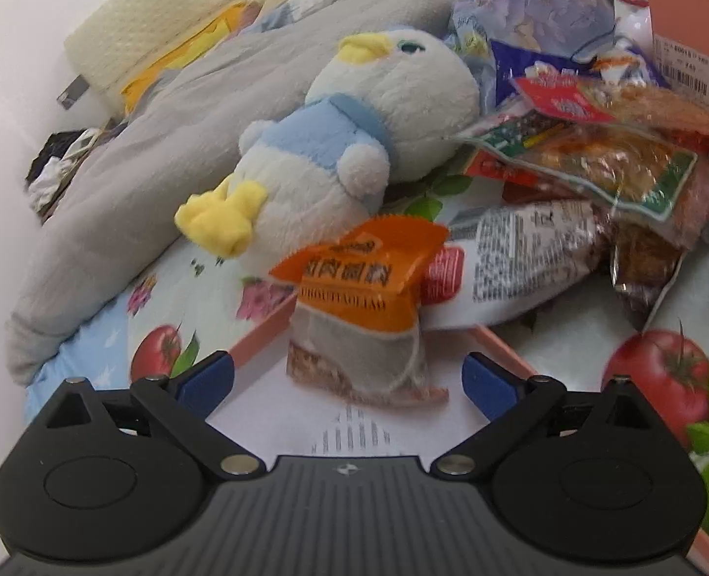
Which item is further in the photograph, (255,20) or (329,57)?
(255,20)

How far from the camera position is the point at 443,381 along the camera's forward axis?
179mm

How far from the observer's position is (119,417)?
0.079 metres

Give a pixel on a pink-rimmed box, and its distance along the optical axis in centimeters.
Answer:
(262, 328), 21.3 centimeters

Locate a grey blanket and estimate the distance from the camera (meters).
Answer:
(144, 169), 0.327 meters

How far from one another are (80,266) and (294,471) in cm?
41.5

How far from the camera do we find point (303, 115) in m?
0.220

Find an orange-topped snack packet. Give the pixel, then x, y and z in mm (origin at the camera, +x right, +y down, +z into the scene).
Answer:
[367,301], at (5, 5, 149)

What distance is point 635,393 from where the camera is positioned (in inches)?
2.96

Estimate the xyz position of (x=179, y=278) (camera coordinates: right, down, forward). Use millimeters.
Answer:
(-172, -8, 334)

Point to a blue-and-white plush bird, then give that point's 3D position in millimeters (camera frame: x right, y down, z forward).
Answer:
[345,144], at (-5, -83, 202)

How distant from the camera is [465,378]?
0.139 metres

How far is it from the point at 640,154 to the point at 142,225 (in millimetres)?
421

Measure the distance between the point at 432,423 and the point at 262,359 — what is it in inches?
4.40

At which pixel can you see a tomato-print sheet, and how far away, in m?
[659, 370], 0.130 m

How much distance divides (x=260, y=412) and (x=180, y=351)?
11.0 centimetres

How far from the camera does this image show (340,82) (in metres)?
0.223

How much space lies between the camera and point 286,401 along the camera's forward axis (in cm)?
21.0

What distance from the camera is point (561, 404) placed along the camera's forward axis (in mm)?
83

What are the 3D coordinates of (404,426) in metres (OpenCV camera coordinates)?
(0.025, 0.069, 0.174)

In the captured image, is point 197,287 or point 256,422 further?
point 197,287

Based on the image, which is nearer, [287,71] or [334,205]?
[334,205]
